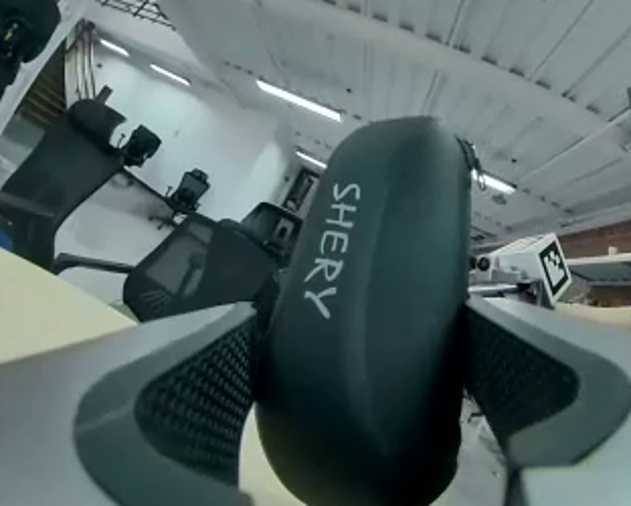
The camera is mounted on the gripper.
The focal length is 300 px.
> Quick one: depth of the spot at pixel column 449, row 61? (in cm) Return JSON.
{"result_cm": 188.6}
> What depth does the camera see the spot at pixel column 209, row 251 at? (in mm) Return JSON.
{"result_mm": 1235}
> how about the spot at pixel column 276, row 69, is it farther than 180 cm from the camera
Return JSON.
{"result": true}
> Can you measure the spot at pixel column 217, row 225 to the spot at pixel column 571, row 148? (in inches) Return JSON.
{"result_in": 122.8}
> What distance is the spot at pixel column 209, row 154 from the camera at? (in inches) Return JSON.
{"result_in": 193.7}
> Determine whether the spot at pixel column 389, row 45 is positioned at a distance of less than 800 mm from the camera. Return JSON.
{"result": false}
